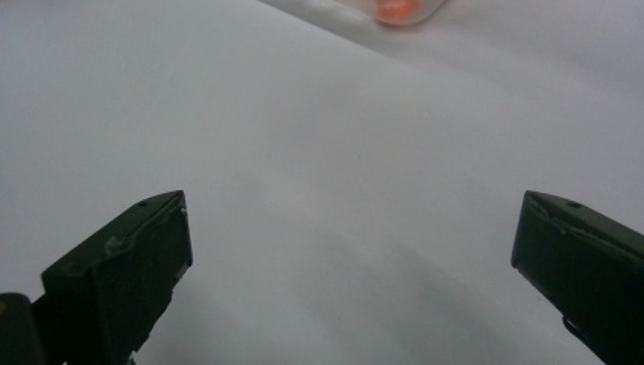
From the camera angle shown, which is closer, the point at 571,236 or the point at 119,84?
the point at 571,236

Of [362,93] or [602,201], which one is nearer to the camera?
[602,201]

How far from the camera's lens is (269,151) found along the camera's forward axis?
16.5cm

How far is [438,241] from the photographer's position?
0.136m

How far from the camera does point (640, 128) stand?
0.516ft

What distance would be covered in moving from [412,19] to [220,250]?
168 millimetres

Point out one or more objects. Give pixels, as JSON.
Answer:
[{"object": "pack", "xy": [395, 8]}]

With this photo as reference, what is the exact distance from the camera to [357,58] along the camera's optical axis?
0.194m

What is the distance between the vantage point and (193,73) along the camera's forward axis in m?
0.197

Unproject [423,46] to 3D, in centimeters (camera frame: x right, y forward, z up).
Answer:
(6.0, 19.6, 8.1)

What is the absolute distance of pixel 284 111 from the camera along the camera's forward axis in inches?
6.99

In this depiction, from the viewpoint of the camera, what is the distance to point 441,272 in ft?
0.428

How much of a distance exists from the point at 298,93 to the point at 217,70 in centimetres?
5.4

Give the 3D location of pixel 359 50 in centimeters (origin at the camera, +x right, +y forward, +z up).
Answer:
(2.3, 19.7, 7.8)

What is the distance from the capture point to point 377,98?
17.8cm

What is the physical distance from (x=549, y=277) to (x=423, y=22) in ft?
0.593

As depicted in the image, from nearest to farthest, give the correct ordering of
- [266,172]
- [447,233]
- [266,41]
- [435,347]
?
[435,347] < [447,233] < [266,172] < [266,41]

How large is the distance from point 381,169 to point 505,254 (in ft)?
0.203
